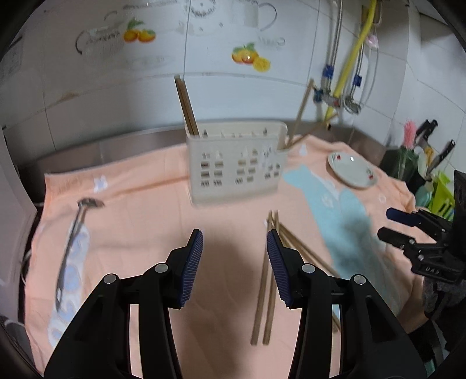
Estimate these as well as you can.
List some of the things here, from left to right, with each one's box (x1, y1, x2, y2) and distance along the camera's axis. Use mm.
white plastic basket: [187, 121, 288, 204], 291 mm
wooden chopstick: [250, 210, 272, 345], 200 mm
wooden chopstick: [262, 211, 280, 345], 168 mm
wooden chopstick: [279, 227, 341, 332], 172 mm
wooden chopstick: [280, 224, 340, 278], 259 mm
white plate: [328, 152, 377, 189], 504 mm

